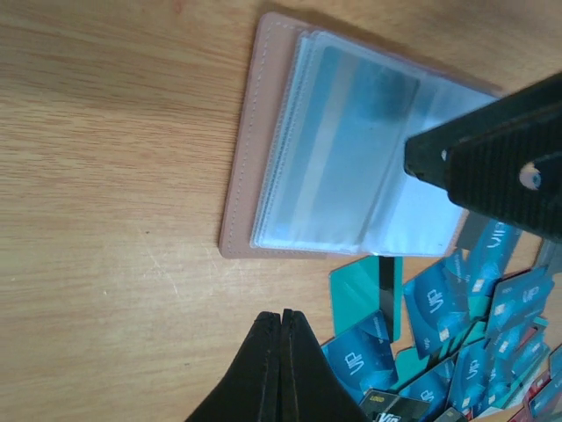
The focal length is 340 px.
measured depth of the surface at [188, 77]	13cm
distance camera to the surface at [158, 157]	14cm
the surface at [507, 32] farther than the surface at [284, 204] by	3cm
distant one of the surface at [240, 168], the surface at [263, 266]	The surface at [263, 266]
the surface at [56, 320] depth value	14cm
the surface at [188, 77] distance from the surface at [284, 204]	7cm
